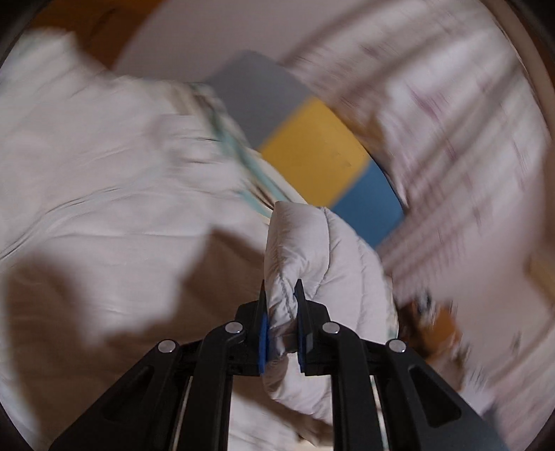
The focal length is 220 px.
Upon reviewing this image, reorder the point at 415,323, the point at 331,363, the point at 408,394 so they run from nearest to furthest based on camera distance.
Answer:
the point at 408,394, the point at 331,363, the point at 415,323

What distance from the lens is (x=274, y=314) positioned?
0.090 m

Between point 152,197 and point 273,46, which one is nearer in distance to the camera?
point 152,197

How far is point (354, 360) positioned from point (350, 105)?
118.5cm

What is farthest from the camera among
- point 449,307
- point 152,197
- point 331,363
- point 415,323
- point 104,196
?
point 449,307

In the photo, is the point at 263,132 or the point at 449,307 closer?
the point at 263,132

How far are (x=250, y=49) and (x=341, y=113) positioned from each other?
26.03 inches

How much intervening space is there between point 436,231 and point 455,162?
0.457 m

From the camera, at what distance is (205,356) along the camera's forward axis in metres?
0.059

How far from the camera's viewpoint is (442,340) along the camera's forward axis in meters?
1.309

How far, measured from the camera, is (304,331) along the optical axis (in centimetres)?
7.6

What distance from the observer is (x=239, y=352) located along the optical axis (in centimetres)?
6.8

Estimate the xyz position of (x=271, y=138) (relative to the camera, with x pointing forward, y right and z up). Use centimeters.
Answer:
(87.9, -2.5, 37.0)

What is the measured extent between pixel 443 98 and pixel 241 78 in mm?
1108

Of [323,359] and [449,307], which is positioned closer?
[323,359]

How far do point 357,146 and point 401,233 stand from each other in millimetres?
573

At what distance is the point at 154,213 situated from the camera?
0.563 ft

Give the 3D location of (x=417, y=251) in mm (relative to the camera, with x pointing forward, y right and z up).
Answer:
(1199, 903, -161)

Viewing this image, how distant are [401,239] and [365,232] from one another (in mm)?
302

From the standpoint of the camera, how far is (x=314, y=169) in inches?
36.84

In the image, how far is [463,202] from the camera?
3.391ft

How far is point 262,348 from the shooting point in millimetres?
71

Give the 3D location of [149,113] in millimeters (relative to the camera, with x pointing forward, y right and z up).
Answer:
(267, -201, 178)
